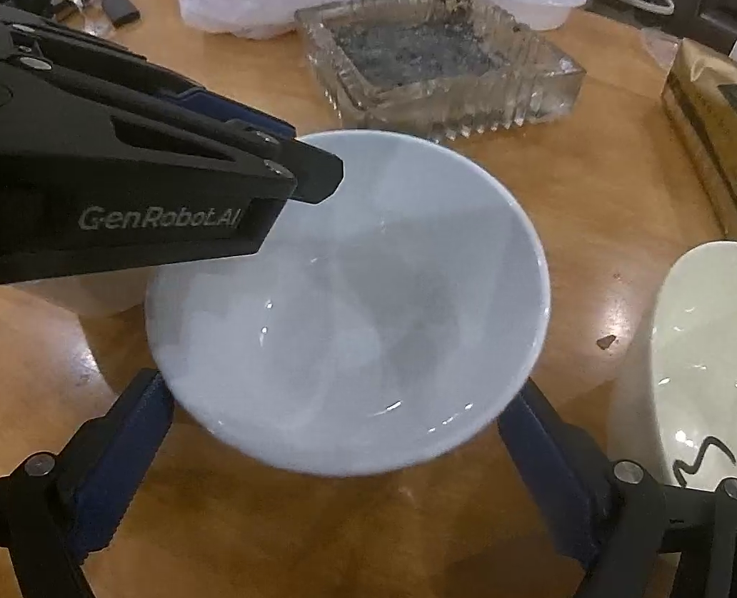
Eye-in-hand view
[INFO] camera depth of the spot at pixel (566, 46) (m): 0.316
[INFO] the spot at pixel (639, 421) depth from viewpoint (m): 0.099
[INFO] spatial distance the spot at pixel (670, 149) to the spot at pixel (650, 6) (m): 1.040
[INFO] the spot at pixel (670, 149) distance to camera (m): 0.243
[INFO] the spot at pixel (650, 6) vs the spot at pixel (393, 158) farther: spot at pixel (650, 6)
